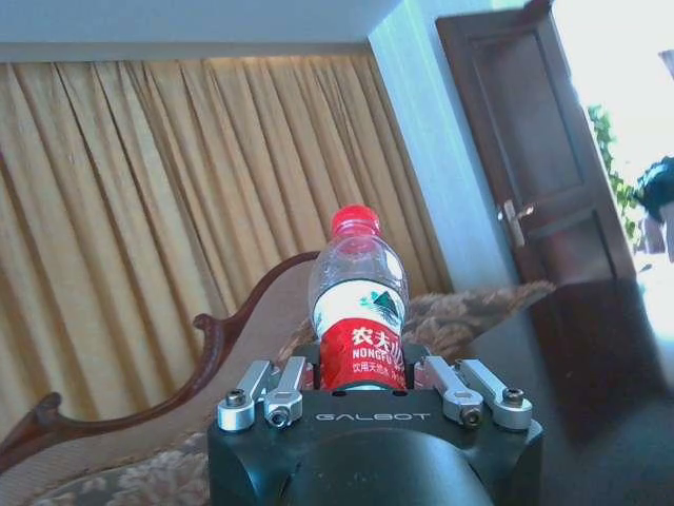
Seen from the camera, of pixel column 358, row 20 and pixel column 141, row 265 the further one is pixel column 358, row 20.
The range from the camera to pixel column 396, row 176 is 10 ft.
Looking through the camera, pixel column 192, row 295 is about 7 ft away.
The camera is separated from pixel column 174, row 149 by 7 ft.
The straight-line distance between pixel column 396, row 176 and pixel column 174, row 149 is 5 ft.
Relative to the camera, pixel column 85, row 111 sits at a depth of 7 ft.
